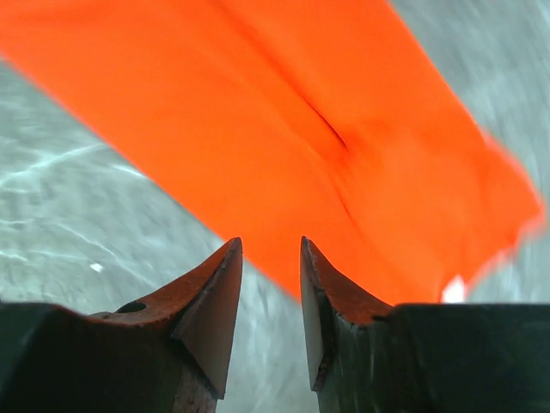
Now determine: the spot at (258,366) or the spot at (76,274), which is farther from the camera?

It would be the spot at (258,366).

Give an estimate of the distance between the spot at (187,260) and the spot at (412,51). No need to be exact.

roughly 259 millimetres

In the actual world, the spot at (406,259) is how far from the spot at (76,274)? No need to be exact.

Just about 288 millimetres.

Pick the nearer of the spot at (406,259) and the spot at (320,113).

Should be the spot at (320,113).

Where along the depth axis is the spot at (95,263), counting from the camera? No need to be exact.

Its depth is about 269 millimetres.

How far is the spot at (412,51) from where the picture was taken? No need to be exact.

284 millimetres from the camera.

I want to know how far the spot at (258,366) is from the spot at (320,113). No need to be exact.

Roughly 238 millimetres.

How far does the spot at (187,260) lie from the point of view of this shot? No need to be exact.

Depth: 284 millimetres.

